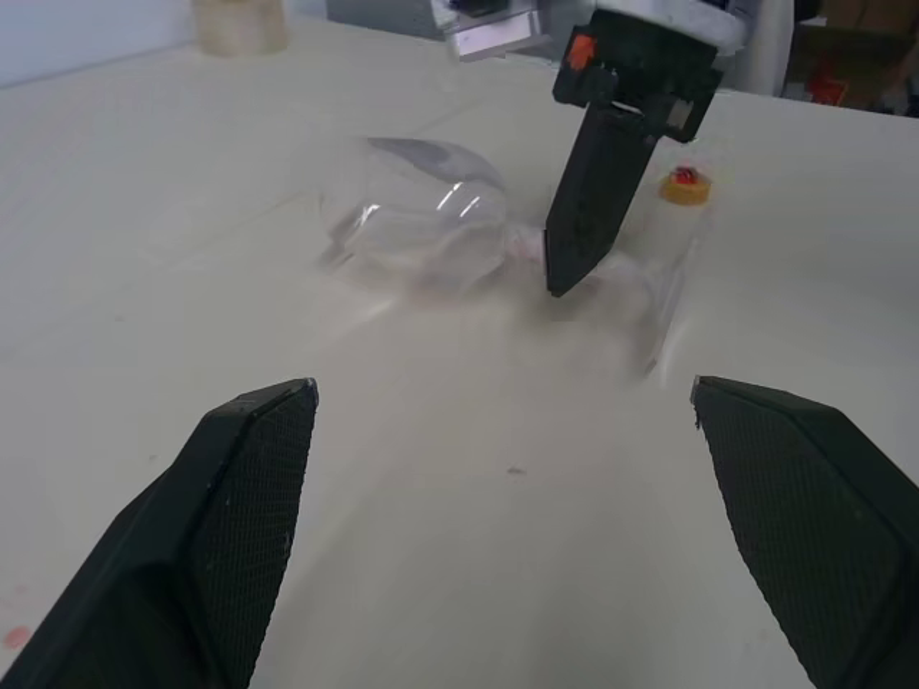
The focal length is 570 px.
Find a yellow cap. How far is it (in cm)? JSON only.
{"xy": [684, 187], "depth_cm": 35.6}
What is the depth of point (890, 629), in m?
0.060
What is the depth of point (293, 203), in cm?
35.5
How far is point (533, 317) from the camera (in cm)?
27.1
